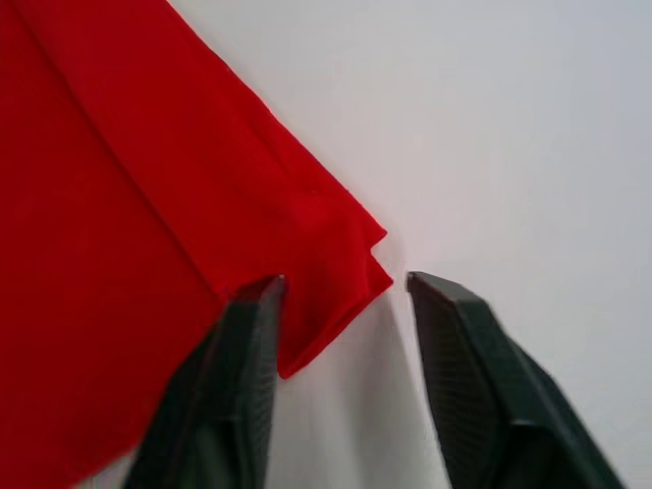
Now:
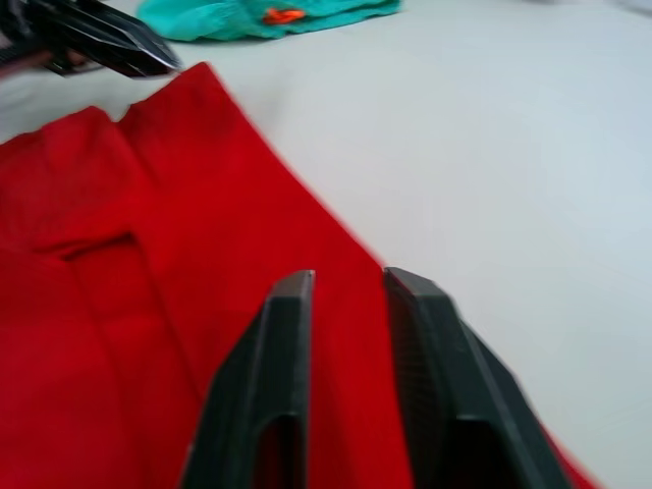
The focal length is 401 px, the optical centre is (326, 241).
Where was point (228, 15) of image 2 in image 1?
out of view
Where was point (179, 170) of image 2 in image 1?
out of view
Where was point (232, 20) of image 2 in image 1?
out of view
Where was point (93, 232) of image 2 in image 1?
out of view
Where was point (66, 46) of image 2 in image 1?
out of view
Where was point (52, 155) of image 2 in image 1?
out of view
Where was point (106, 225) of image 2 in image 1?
out of view
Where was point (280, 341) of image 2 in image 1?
on the gripper
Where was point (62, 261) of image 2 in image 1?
out of view
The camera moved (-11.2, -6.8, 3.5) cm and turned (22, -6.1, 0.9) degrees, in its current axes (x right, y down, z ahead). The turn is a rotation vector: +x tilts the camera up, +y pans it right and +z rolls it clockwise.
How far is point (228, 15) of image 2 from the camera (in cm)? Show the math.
Same point in image 1: out of view, so can't triangulate
Depth by eye ≈ 38.1 cm
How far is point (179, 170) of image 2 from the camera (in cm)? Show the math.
Same point in image 1: out of view, so can't triangulate
Depth by eye ≈ 23.3 cm
